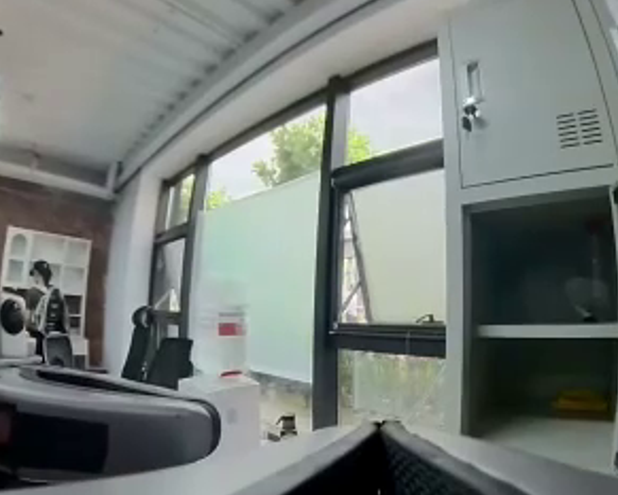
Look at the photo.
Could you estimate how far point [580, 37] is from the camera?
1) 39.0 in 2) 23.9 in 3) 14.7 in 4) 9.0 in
3)

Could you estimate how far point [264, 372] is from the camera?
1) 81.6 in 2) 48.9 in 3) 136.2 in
1)

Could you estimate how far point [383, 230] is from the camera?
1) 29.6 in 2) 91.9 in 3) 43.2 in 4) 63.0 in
4)

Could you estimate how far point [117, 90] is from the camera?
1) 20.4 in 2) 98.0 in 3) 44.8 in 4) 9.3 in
2)

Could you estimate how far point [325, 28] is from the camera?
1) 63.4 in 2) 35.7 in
1)

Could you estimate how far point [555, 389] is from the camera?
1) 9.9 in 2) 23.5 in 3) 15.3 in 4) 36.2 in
2)

